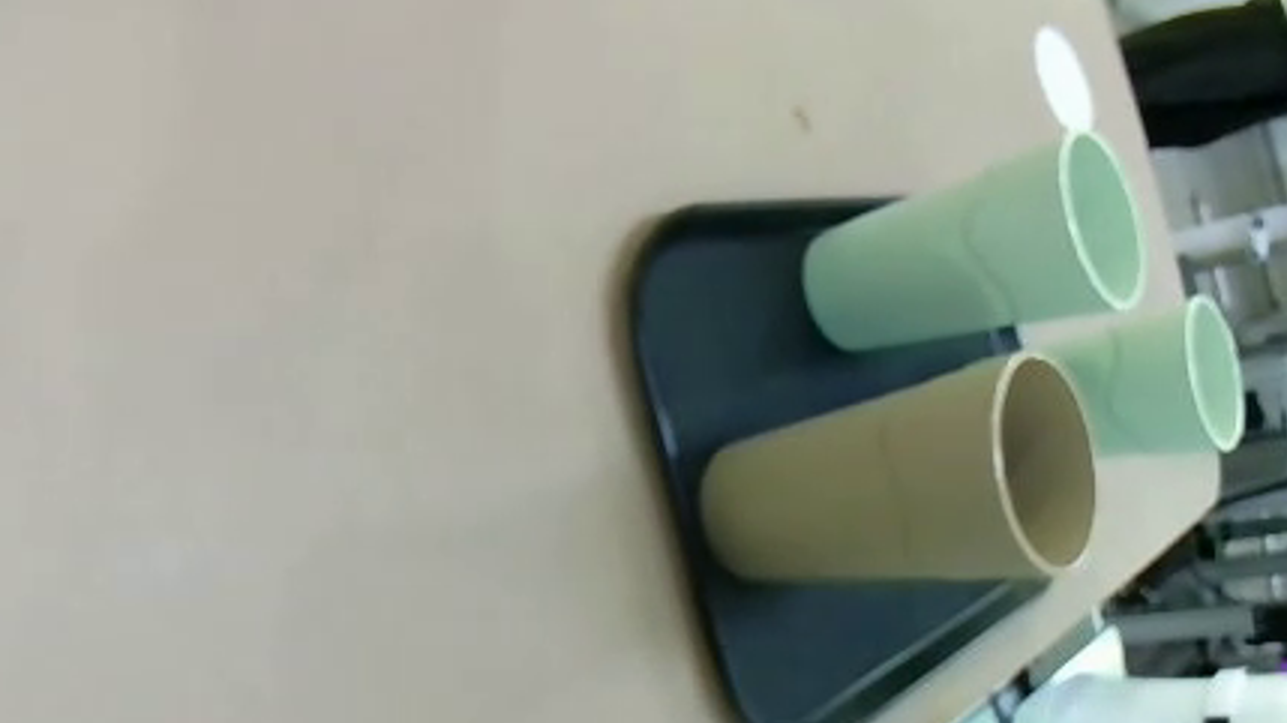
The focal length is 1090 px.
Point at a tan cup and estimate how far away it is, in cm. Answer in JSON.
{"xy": [952, 478], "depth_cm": 38.8}
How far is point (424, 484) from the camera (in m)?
0.383
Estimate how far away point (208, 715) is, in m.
0.309
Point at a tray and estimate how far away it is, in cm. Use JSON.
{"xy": [733, 352], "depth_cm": 51.6}
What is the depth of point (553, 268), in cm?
44.0
